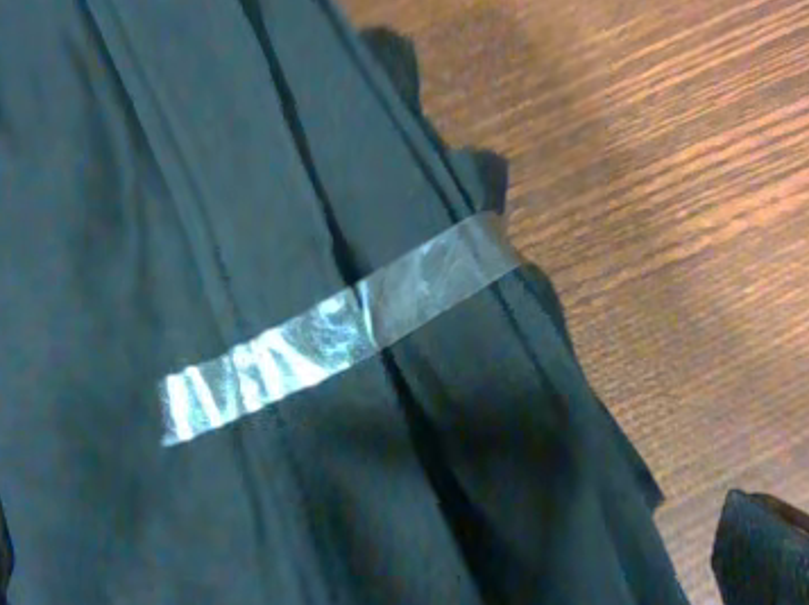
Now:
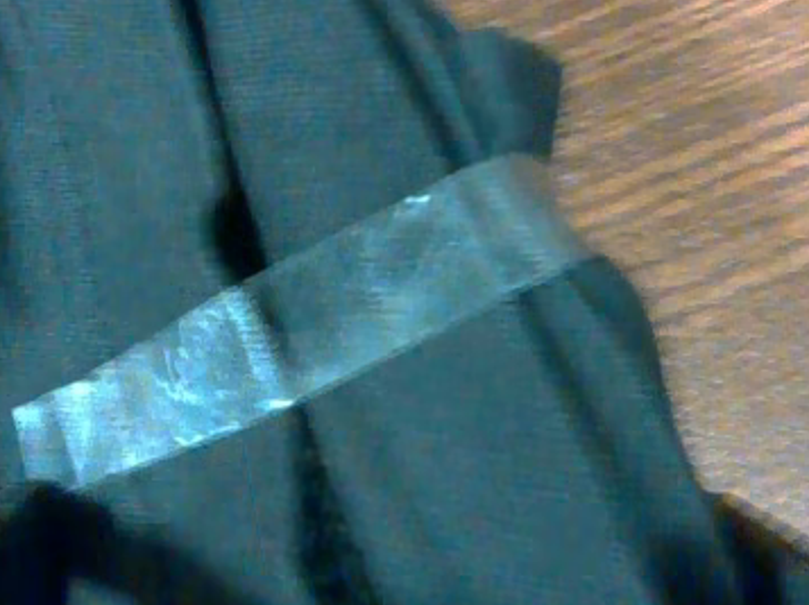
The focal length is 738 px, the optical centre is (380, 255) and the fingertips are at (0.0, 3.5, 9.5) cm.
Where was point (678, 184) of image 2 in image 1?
[584, 215]
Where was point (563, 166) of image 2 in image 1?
[513, 206]
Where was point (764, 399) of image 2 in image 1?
[639, 348]
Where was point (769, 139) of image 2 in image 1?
[640, 185]
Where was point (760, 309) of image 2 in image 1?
[636, 293]
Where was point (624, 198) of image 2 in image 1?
[551, 225]
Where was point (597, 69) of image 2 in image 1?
[530, 141]
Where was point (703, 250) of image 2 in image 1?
[600, 257]
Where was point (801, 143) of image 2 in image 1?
[660, 187]
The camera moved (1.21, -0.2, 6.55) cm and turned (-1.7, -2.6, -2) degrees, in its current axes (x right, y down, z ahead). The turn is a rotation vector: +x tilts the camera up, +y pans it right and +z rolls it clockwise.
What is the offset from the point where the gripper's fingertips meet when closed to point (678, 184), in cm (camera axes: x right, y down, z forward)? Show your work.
Same point in image 1: (584, 215)
Lens distortion: small
With the camera's turn undone = (584, 215) rotated by (1.7, 2.6, 2) degrees = (623, 200)
Shift in x = 623 - 678 = -55 px
Pixels from centre = 623 - 380 = 243 px
Depth = (focal length × move right - pixels from centre × move ahead) / shift = (738 × 1.21 - 243 × 6.55) / (-55) = (892.98 - 1591.65) / (-55) = -698.67 / (-55) = 12.7 cm
Right of the camera = (x - centre x) × depth / focal length = (678 - 380) × 12.7 / 738 = 5.1 cm
Down from the camera = (y - centre y) × depth / focal length = (184 - 255) × 12.7 / 738 = -1.2 cm
Offset = (right, down, depth) - fingertips = (5.1, -1.2, 12.7) - (0.0, 3.5, 9.5) = (5.1, -4.7, 3.2) cm
Is that point where the fingertips would close? no
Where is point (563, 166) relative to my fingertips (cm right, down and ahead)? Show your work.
Same point in image 1: (513, 206)
Lens distortion: small
With the camera's turn undone = (513, 206) rotated by (1.7, 2.6, 2) degrees = (550, 189)
Shift in y = 189 - 166 = 23 px
Pixels from centre = 189 - 255 = -66 px
Depth = (focal length × move down - pixels from centre × move ahead) / shift = (738 × (-0.2) - (-66) × 6.55) / 23 = (-147.6 - (-432.3)) / 23 = 284.7 / 23 = 12.4 cm
Right of the camera = (x - centre x) × depth / focal length = (563 - 380) × 12.4 / 738 = 3.1 cm
Down from the camera = (y - centre y) × depth / focal length = (166 - 255) × 12.4 / 738 = -1.5 cm
Offset = (right, down, depth) - fingertips = (3.1, -1.5, 12.4) - (0.0, 3.5, 9.5) = (3.1, -5.0, 2.9) cm
Is that point where the fingertips would close? no
